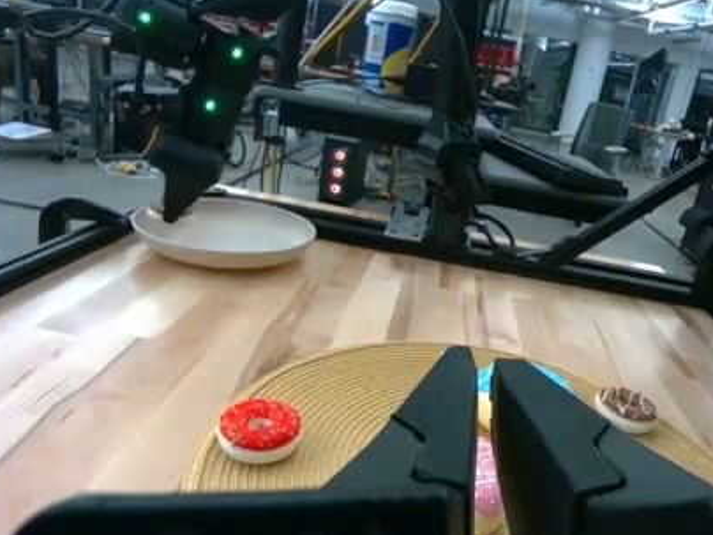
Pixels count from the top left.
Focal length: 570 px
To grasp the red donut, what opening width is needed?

around 4.5 centimetres

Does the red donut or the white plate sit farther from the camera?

the white plate

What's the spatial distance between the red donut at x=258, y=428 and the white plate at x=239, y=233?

around 38.5 centimetres

